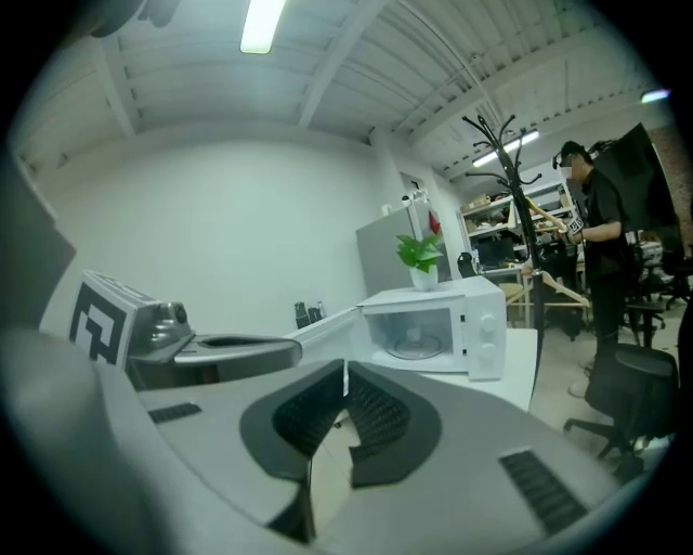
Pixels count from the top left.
Estimate depth: the microwave at 433,324. (Unit: millimetres)
Don't guess: give "none" if it isn't shown.
605 mm
What depth would a depth sensor at the camera report for the surface at 450,249? (Unit: millimetres)
1957 mm
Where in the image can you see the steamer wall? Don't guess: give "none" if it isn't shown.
none
